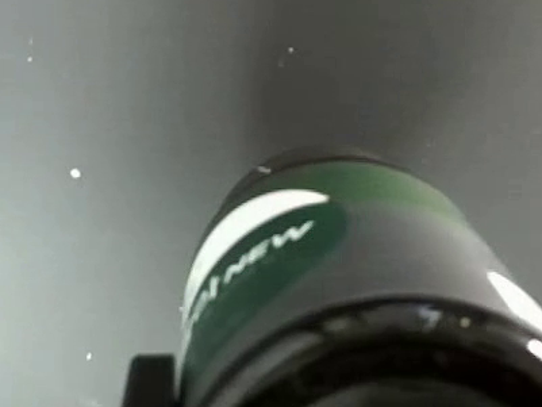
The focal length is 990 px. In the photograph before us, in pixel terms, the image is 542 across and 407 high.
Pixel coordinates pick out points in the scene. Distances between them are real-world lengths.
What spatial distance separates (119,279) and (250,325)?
17.0 centimetres

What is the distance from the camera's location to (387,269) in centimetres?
15.3

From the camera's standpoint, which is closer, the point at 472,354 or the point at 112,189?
the point at 472,354

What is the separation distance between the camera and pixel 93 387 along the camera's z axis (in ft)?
1.047

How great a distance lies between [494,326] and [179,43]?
0.601ft

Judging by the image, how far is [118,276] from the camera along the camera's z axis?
313mm

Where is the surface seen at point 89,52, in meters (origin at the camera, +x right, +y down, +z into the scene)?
(-0.054, -0.045, 0.298)

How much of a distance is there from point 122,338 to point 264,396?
0.612 feet

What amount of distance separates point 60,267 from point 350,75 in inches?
4.26

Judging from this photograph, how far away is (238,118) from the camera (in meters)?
0.309

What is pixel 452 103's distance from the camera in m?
0.318

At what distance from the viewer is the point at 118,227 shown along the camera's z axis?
1.016ft

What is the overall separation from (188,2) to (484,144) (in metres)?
0.103

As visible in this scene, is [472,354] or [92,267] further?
[92,267]

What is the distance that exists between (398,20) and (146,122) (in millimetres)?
82

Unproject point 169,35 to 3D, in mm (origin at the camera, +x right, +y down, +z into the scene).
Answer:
(-31, -50, 300)

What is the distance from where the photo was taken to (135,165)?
1.006ft

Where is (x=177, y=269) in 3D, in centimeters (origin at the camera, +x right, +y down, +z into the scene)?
(-3.0, 2.1, 31.5)

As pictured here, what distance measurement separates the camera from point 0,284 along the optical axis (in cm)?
30.7

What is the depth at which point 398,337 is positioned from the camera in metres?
0.138
